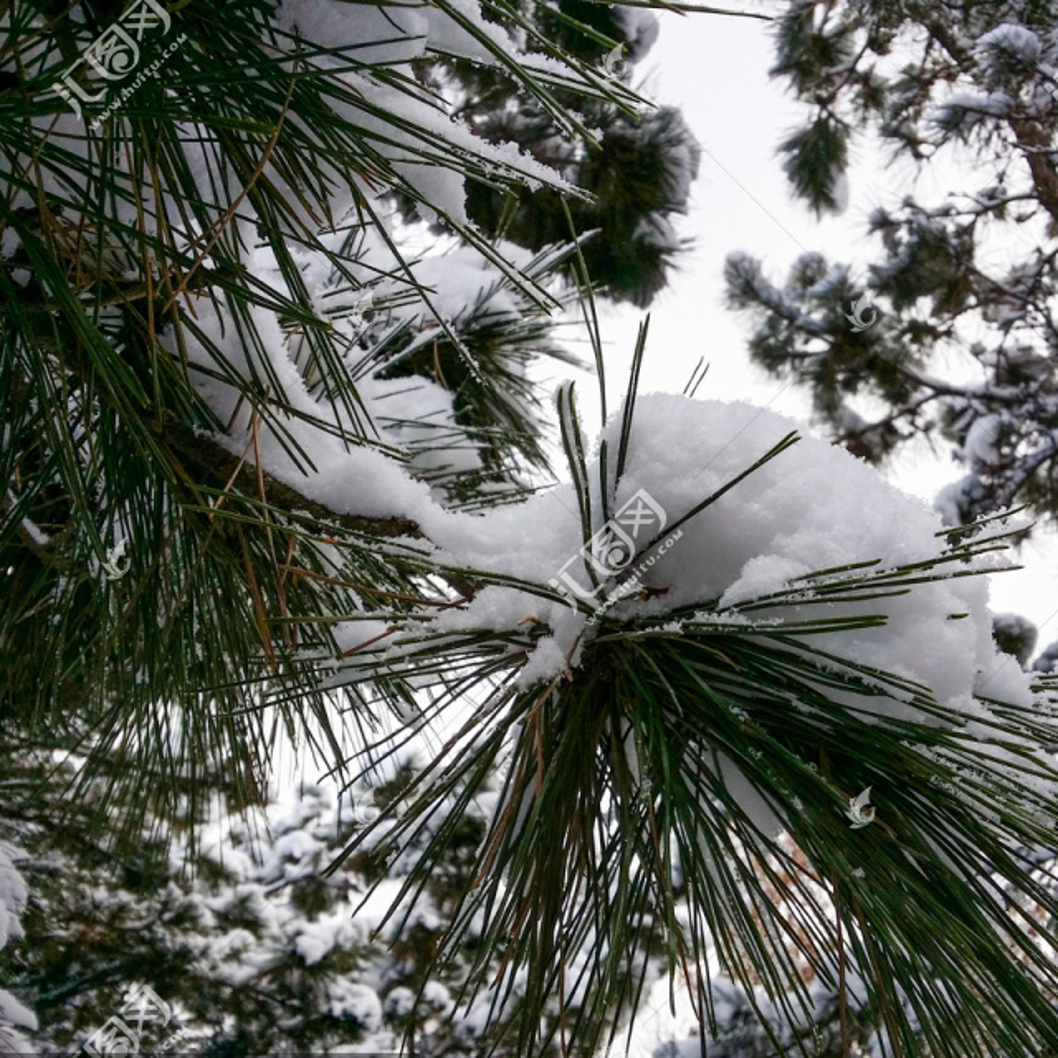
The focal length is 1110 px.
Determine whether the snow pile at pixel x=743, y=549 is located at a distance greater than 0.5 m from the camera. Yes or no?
No
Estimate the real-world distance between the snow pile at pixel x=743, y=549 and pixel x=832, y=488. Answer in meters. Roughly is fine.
That's roughly 0.02 m.
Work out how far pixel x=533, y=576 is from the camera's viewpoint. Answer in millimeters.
It's about 222 mm away.
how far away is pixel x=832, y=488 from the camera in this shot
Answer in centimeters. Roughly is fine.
I'd say 23 cm.
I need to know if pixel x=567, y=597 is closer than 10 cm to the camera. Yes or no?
No
